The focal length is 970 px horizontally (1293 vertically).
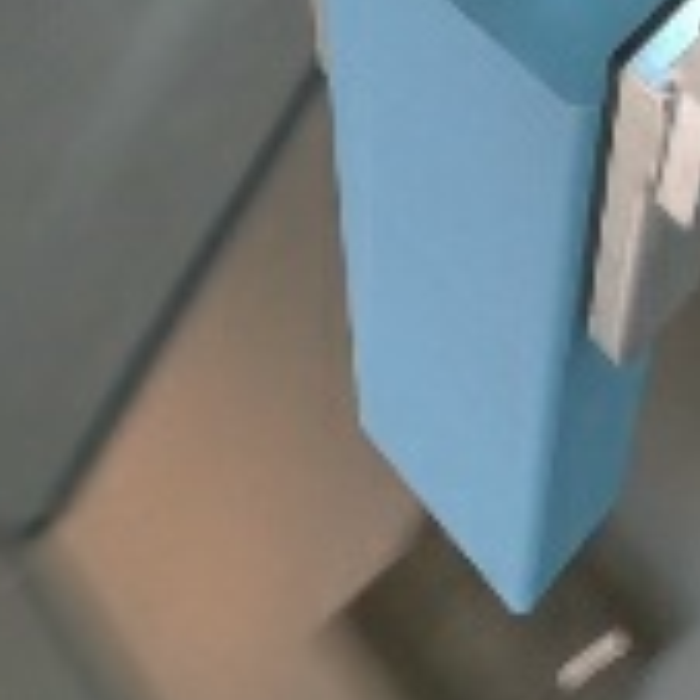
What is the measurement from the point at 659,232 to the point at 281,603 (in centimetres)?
41.3

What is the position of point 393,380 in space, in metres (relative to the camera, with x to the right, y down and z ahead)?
(0.008, 0.004, 0.182)

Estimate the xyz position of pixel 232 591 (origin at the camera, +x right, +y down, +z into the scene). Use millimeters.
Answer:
(-61, 96, 522)

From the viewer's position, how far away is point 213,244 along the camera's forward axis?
548mm

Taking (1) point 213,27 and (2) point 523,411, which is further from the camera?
(1) point 213,27

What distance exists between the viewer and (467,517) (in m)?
0.18

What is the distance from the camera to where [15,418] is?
0.56 m

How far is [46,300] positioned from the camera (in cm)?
54.0

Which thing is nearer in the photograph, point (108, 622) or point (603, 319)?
point (603, 319)

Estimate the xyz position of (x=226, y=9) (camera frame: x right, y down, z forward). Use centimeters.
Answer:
(-6.3, -13.3, 51.1)

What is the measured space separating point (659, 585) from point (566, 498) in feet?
0.93

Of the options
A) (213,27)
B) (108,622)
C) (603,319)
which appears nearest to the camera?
(603,319)

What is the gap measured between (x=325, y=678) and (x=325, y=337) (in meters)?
0.13

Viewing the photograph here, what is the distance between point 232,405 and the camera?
533mm

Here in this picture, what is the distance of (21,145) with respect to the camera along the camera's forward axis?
0.52 meters

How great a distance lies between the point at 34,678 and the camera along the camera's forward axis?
53.9cm

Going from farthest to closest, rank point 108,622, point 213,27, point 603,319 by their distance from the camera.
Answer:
point 108,622 → point 213,27 → point 603,319

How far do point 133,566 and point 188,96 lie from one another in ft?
0.65

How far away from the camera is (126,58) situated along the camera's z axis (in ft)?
1.68

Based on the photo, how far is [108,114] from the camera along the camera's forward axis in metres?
0.52

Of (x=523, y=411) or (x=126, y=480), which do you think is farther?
(x=126, y=480)

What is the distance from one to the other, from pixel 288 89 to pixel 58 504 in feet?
0.74

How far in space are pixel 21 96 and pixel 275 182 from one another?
0.433 ft
